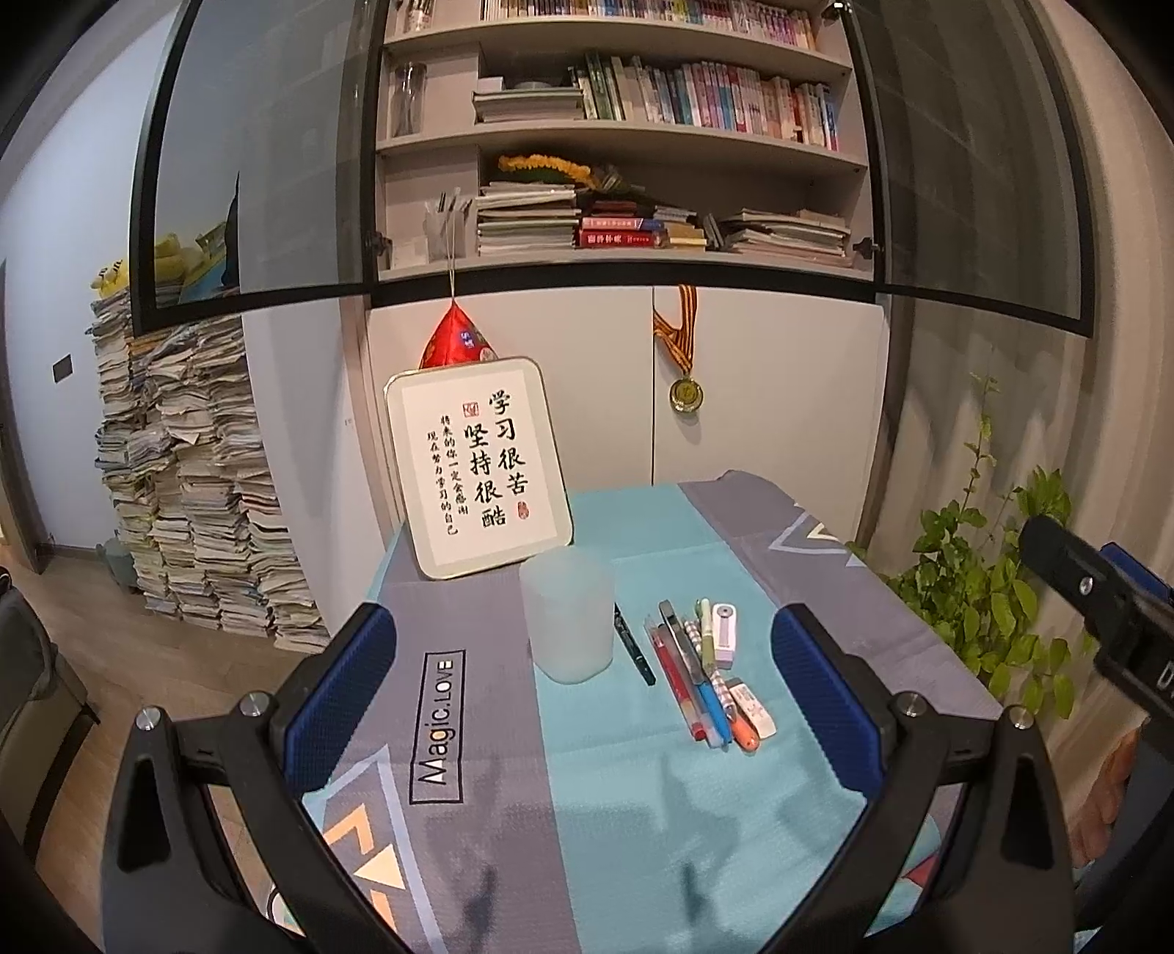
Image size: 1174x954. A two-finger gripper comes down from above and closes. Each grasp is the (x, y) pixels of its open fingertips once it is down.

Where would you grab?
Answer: [[671, 671], [745, 664]]

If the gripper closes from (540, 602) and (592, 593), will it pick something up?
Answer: No

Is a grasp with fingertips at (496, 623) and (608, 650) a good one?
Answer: No

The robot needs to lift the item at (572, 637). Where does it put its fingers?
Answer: [[514, 601], [624, 594]]

